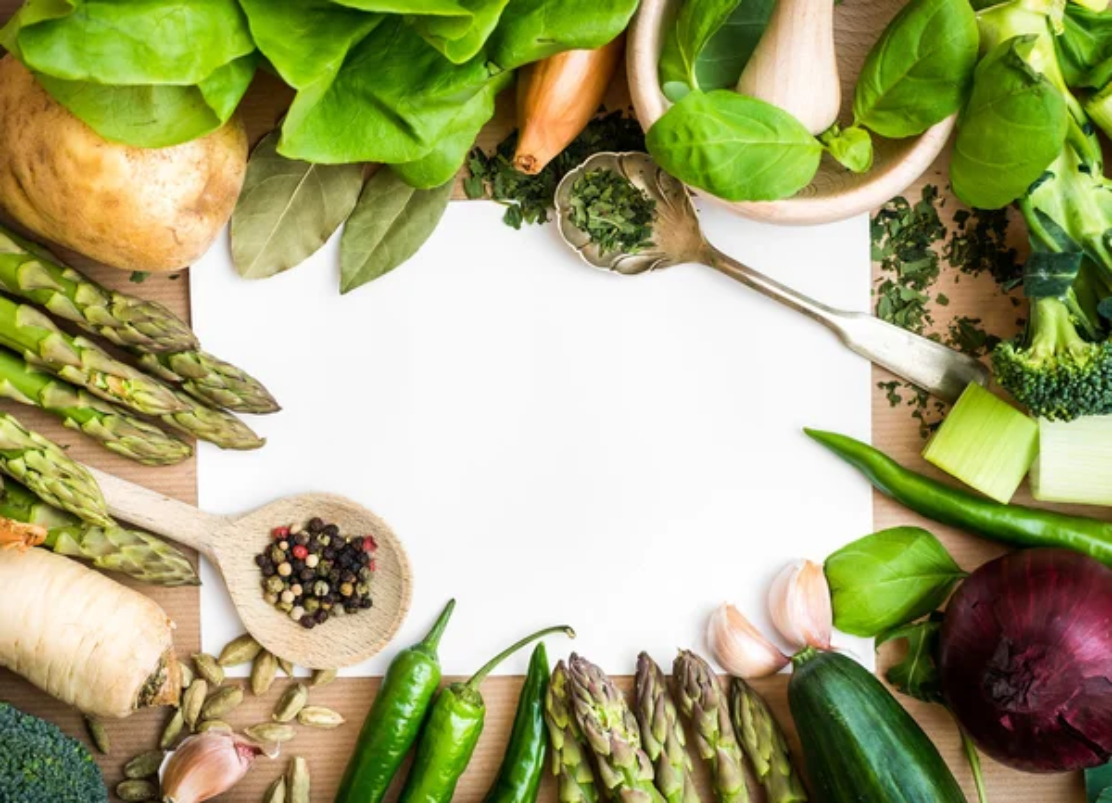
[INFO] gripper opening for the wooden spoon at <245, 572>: 0.050 m
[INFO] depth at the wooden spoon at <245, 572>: 0.554 m
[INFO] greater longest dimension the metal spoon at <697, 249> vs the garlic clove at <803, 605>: The metal spoon
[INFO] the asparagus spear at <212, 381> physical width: 0.015 m
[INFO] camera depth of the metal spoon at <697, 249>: 0.543 m
